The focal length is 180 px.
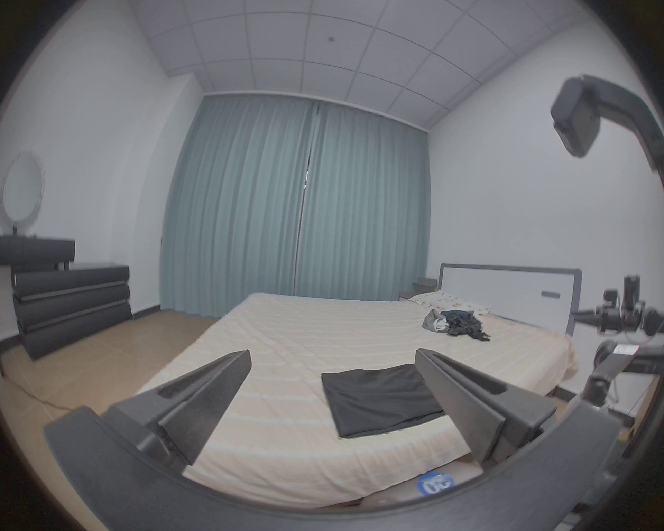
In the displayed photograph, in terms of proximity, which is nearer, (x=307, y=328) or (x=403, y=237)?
(x=307, y=328)

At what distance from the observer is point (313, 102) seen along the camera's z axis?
1.863 meters

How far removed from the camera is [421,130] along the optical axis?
2.142 meters

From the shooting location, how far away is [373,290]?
6.908 feet

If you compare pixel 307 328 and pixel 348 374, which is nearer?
pixel 348 374

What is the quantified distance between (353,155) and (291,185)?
879mm

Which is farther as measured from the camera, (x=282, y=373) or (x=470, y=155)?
(x=470, y=155)

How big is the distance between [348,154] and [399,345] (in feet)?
6.999

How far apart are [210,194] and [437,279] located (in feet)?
9.377

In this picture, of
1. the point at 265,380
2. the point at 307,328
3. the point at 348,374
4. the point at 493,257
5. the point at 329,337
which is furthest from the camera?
the point at 493,257

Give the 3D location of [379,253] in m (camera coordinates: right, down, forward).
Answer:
(0.583, -0.146, 2.103)

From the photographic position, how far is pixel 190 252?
1699mm

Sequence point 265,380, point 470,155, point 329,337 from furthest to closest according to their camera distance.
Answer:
point 470,155
point 329,337
point 265,380

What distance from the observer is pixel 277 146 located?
71.97 inches

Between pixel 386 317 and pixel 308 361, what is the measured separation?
0.791 meters

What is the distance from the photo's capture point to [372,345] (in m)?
0.737

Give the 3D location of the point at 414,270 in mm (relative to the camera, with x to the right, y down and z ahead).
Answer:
(1094, 62, 2220)

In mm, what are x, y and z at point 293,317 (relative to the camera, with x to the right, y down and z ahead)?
(-215, 306, 1022)

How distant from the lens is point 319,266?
1.983 metres

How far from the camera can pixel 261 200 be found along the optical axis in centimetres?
183.3

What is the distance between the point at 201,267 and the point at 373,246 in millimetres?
1987

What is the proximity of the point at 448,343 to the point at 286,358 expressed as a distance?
2.486ft

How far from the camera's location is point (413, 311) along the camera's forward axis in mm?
1394
